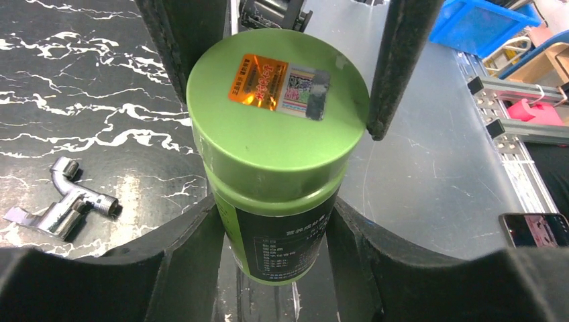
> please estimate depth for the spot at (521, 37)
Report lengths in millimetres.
1661 millimetres.
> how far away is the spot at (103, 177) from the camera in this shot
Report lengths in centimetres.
33.6 centimetres.
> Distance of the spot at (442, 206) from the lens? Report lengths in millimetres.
458 millimetres.
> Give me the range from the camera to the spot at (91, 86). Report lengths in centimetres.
38.0 centimetres.
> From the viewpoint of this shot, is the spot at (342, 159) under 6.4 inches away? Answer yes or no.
Yes.
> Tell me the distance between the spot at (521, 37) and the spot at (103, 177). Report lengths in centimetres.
221.5 centimetres.
